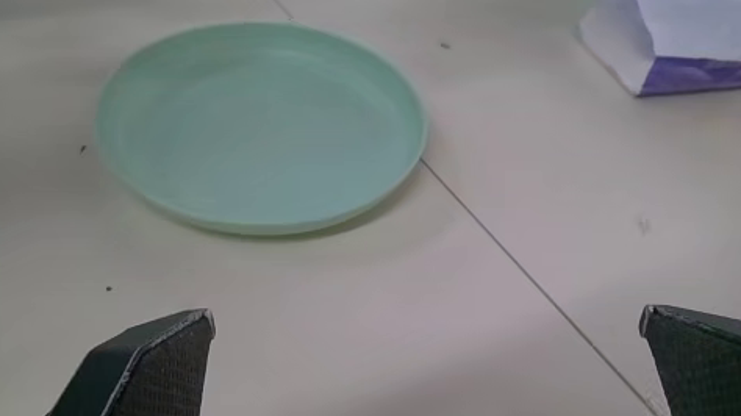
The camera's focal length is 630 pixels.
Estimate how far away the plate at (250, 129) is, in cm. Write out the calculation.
Physical size ≈ 19.3 cm
Edge pixels: (96, 129), (425, 129)
Apparent size = 425 − 96 = 329 px
Distance from the camera = focal length × physical size / apparent size = 630 × 19.3 / 329 = 37.0 cm
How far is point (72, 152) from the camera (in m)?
0.36
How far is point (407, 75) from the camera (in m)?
0.45
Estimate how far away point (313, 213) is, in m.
0.34
